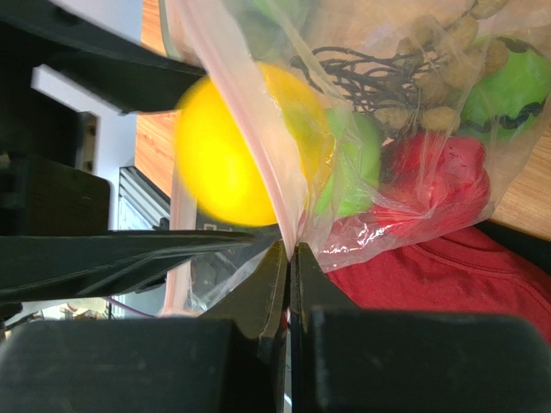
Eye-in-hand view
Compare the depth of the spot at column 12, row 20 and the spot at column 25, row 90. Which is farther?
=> Depth comparison of the spot at column 12, row 20 and the spot at column 25, row 90: the farther is the spot at column 25, row 90.
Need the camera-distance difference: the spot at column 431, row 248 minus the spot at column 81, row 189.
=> Along the optical axis, the spot at column 431, row 248 is offset behind the spot at column 81, row 189 by 17.2 cm.
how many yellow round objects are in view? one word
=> One
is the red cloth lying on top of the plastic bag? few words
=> No, it's beneath the bag
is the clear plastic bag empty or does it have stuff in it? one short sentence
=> The bag has several items in it.
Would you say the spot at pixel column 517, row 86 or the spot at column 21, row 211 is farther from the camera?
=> Between the spot at pixel column 517, row 86 and the spot at column 21, row 211, the object deeper in the scene is the spot at pixel column 517, row 86.
